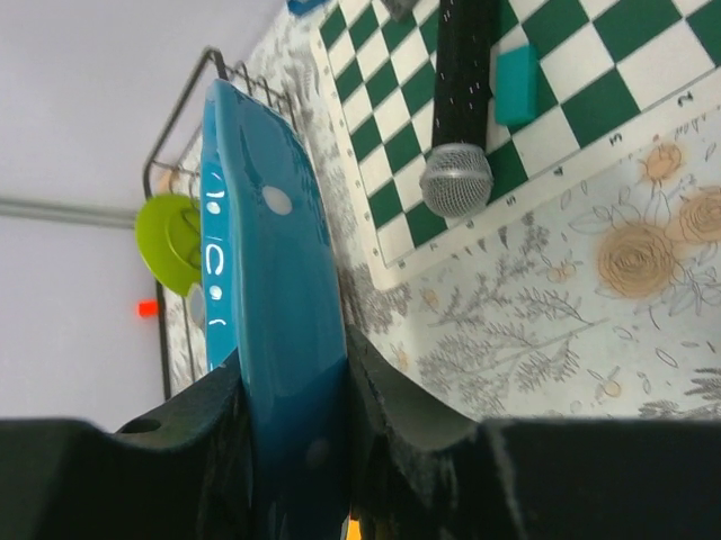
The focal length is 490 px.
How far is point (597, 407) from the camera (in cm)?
29.4
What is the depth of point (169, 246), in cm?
57.8
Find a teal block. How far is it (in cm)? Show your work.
Location: (517, 70)
Endpoints: (515, 124), (517, 49)
Size in pixels = sqrt((517 - 515)**2 + (124 - 49)**2) = 75 px
Real size ~ 5.2 cm
Distance = focal length * real size / size in pixels = 490 * 5.2 / 75 = 34.0 cm
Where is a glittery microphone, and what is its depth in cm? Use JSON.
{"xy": [457, 177], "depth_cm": 33.1}
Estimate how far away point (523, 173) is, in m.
0.340
